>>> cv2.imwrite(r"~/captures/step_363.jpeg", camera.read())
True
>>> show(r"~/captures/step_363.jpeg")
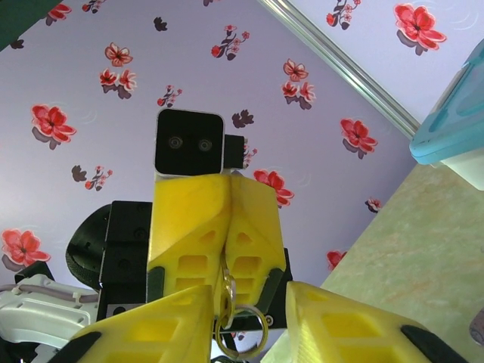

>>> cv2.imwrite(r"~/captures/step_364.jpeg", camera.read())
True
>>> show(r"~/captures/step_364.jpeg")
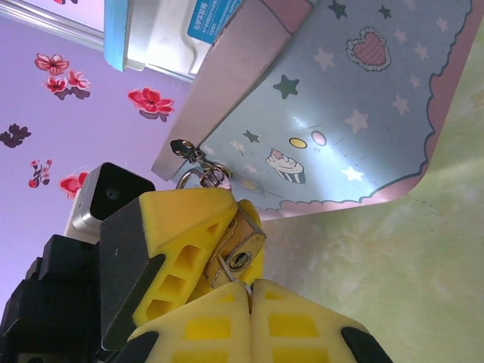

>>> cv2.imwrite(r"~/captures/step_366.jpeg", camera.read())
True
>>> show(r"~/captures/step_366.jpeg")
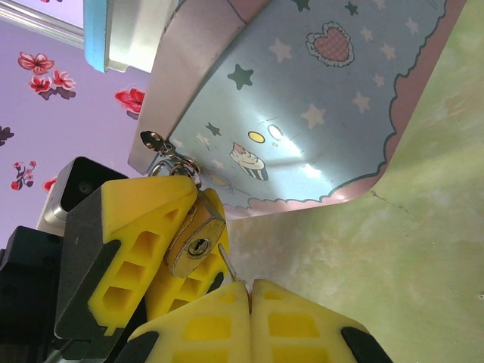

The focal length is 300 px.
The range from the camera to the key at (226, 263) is 13.4 centimeters.
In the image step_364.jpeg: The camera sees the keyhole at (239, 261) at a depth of 11.8 centimeters.
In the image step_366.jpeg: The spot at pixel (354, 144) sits 8.8 centimeters from the camera.
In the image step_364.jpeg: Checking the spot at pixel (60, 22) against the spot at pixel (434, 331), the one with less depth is the spot at pixel (434, 331).
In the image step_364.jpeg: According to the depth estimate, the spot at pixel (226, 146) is 12.6 centimeters from the camera.
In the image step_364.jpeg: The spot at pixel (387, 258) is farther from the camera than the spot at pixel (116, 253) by 2.9 centimeters.
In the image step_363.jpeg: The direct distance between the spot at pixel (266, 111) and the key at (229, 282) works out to 70.4 centimeters.
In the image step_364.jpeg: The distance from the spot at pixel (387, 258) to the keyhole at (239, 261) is 8.2 centimeters.
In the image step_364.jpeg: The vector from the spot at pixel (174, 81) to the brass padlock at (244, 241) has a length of 79.5 centimeters.
